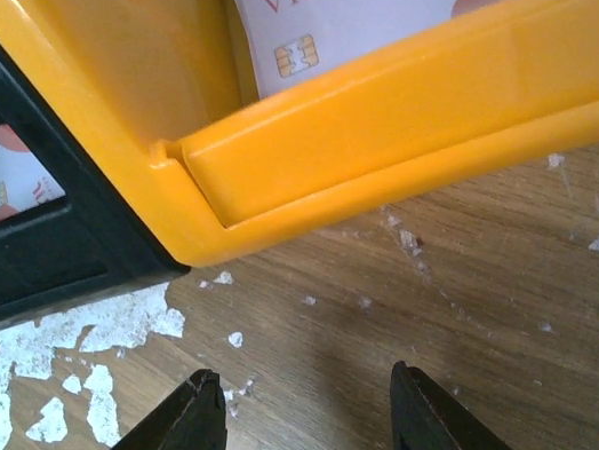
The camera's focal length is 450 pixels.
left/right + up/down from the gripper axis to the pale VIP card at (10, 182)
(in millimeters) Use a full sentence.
To line the gripper up with the pale VIP card at (10, 182) in its own frame, it should move 106 millimeters left and 21 millimeters up.

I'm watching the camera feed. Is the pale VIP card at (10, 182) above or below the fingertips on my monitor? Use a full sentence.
In the image, the pale VIP card at (10, 182) is above the fingertips.

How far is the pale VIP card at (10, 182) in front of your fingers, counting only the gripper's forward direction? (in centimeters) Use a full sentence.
Depth-wise, along the approach, the pale VIP card at (10, 182) lies in front of the fingers by 8.0 centimeters.

